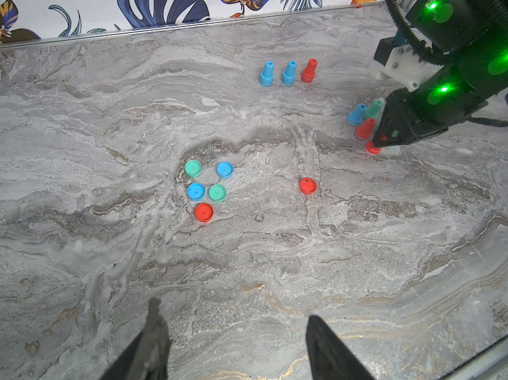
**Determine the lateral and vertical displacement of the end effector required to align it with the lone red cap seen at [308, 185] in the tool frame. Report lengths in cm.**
11.4 to the right; 6.8 down

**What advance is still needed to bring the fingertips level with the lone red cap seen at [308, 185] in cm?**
28.3

